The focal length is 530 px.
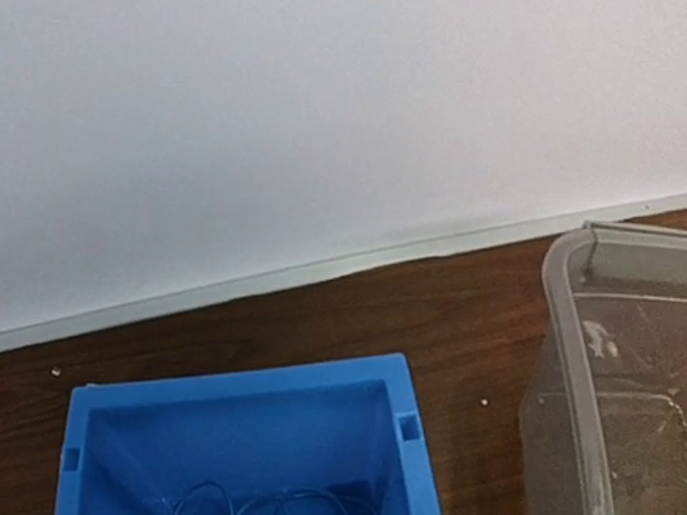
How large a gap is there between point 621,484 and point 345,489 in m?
0.178

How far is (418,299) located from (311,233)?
0.100m

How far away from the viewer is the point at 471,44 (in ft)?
1.132

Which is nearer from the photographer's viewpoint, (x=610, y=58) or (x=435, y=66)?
(x=435, y=66)

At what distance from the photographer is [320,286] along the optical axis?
409mm

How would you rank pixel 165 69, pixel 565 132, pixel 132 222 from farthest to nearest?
pixel 565 132 > pixel 132 222 > pixel 165 69

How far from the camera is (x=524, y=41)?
13.84 inches

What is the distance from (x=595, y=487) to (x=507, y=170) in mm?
317

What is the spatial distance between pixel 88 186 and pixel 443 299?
0.272 m

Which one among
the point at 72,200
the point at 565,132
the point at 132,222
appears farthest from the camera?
the point at 565,132

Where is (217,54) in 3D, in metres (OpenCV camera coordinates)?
(-0.075, -0.126, 0.303)

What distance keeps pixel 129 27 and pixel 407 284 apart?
0.270 m

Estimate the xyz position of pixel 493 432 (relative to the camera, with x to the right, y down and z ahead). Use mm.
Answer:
(98, 110, 317)

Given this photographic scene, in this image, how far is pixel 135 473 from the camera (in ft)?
0.779

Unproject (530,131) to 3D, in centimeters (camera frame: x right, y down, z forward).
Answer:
(15.5, -10.5, 41.1)

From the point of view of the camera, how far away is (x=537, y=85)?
382 mm

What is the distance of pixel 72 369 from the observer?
352mm

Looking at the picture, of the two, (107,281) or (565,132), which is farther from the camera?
(565,132)

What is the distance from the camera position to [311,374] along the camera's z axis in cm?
21.9

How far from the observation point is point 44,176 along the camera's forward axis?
12.51 inches

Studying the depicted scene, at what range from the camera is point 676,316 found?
0.279 meters

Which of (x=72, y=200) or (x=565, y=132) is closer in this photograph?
(x=72, y=200)

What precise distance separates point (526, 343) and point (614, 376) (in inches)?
2.78
